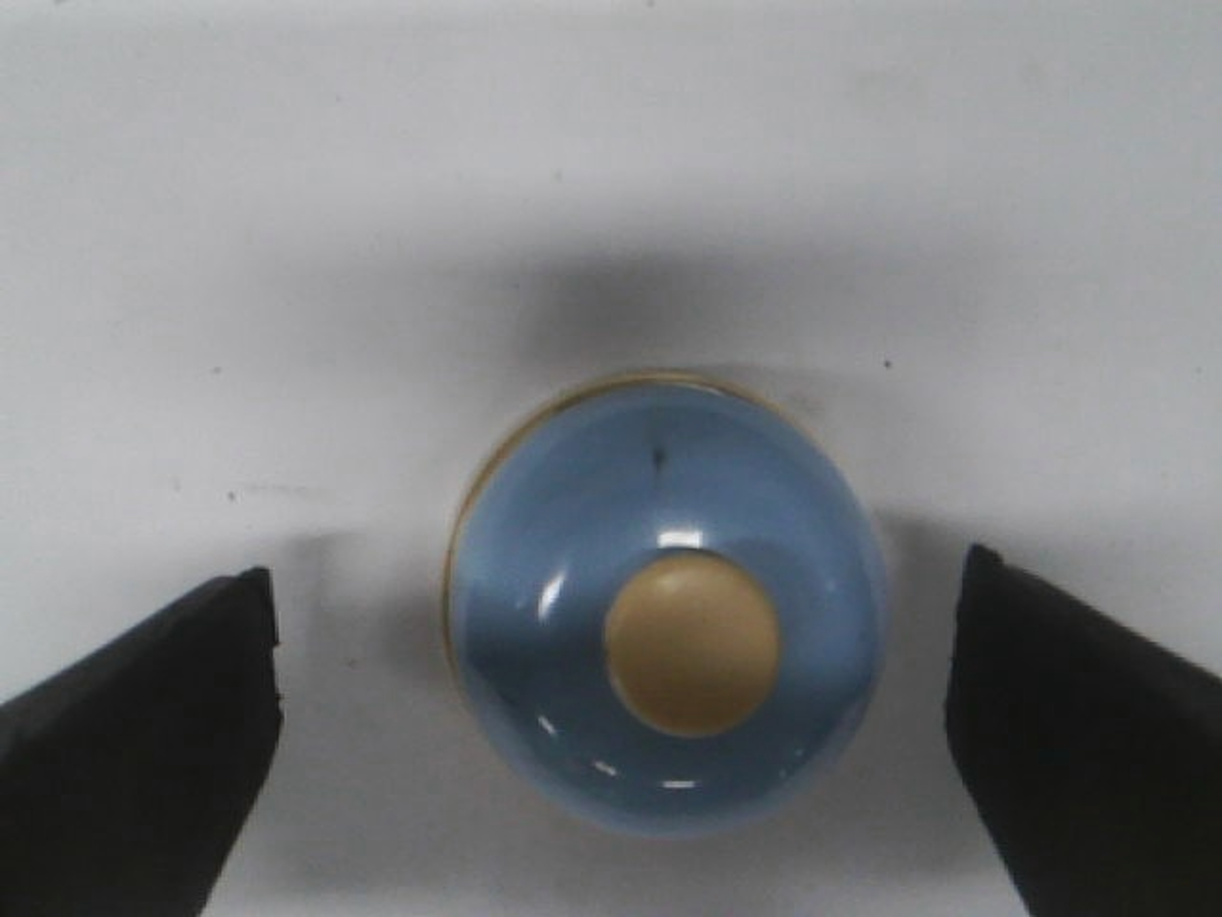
For the bell @ (669, 602), the width is 56 mm.
